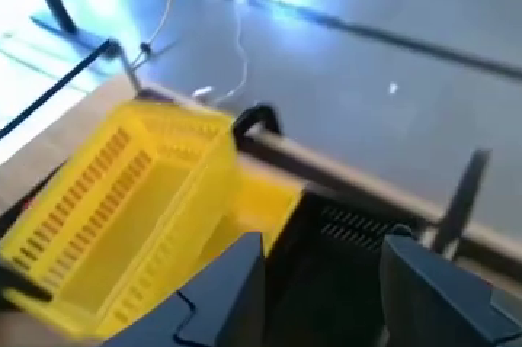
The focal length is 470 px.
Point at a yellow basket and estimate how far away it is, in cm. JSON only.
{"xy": [112, 233], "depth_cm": 39.3}
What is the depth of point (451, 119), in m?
1.829
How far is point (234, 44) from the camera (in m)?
2.386
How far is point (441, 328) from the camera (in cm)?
7.4
